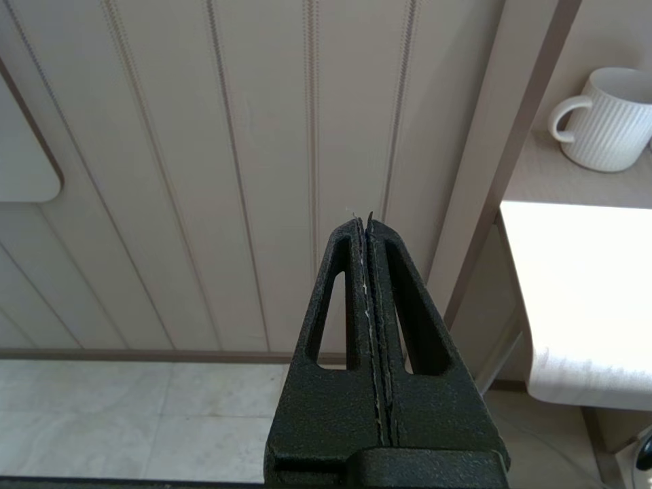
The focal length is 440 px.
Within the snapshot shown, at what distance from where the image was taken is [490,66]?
0.54m

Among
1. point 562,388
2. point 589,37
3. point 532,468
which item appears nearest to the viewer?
point 562,388

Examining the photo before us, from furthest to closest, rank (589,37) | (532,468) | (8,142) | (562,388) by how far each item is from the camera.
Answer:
(532,468) → (8,142) → (589,37) → (562,388)

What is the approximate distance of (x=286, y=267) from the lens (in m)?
0.88

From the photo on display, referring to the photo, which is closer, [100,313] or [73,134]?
[73,134]

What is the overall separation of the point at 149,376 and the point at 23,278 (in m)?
0.37

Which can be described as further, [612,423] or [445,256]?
[612,423]

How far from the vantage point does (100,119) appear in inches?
25.39

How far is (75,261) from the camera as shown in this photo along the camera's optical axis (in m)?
0.88

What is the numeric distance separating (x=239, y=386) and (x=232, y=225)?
1.614 ft

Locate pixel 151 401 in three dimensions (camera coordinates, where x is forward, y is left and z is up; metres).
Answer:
(1.072, 0.422, -0.381)

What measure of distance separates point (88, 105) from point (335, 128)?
35.0 cm

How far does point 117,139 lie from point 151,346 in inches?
24.11

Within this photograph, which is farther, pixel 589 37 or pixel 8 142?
pixel 8 142

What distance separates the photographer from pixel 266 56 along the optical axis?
575mm

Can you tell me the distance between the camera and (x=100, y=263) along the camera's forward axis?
87.8cm

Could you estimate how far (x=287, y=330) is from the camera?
1.05m

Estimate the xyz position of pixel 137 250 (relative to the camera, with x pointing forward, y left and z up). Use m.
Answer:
(0.850, 0.360, -0.013)

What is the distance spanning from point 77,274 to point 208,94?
1.725ft

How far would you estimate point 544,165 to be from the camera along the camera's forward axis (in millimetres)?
554

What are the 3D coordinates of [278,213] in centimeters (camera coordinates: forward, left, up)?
(77.8, 8.3, 5.3)

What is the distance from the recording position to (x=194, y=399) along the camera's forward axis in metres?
1.08

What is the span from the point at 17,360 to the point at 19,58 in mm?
883
